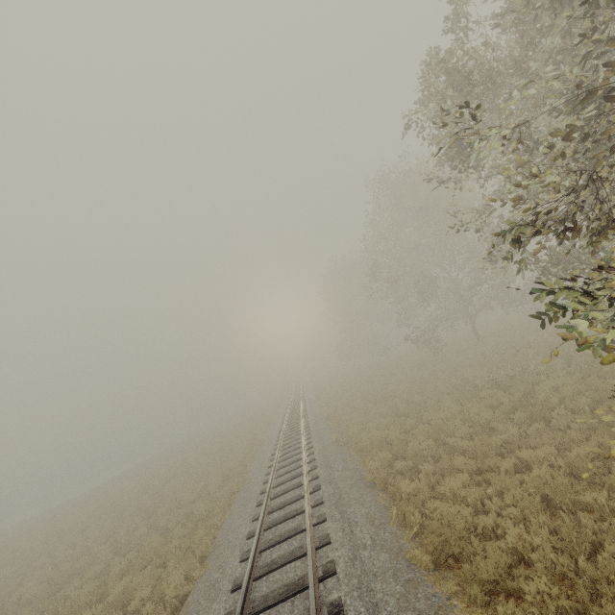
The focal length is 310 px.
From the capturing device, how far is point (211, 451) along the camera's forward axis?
101ft

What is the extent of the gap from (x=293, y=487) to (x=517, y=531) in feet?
25.5

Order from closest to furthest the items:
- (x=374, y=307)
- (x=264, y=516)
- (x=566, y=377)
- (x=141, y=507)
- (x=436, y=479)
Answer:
(x=436, y=479) < (x=264, y=516) < (x=566, y=377) < (x=141, y=507) < (x=374, y=307)

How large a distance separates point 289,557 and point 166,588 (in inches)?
177

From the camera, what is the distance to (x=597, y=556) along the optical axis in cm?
486

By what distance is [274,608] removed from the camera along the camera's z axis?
19.7ft

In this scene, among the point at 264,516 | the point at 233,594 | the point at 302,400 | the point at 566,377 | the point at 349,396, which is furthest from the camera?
the point at 302,400

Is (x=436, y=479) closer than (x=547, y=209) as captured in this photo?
No

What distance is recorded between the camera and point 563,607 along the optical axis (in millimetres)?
4438

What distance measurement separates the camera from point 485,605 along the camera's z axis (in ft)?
16.4

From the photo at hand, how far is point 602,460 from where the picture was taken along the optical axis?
23.1 feet

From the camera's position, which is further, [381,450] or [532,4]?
[381,450]

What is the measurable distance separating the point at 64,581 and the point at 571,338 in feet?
65.2

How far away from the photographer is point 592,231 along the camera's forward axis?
412cm

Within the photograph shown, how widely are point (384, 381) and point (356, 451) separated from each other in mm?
15082

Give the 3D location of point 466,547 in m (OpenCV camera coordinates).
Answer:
(3.02, 4.55, 5.84)

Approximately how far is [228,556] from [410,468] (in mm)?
6091

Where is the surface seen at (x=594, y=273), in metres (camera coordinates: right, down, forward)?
(3.75, -0.45, 4.02)

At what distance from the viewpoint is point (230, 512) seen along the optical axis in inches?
491

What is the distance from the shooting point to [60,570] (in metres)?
15.0

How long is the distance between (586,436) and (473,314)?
21.5 meters

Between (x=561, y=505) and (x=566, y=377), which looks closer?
(x=561, y=505)

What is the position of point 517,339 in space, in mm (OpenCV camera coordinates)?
(15043, 2306, 22031)
